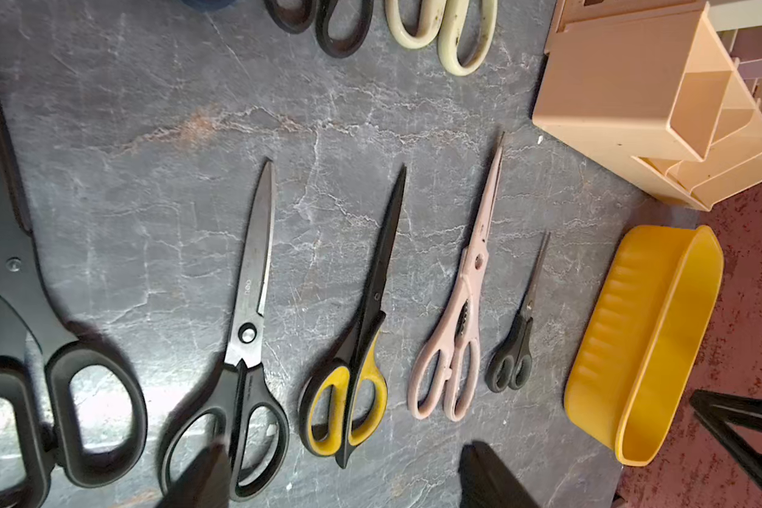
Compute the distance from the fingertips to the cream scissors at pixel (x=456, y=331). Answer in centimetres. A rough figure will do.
24 cm

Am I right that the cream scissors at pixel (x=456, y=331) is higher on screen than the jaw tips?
yes

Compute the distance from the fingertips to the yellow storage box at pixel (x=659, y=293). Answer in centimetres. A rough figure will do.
43 cm

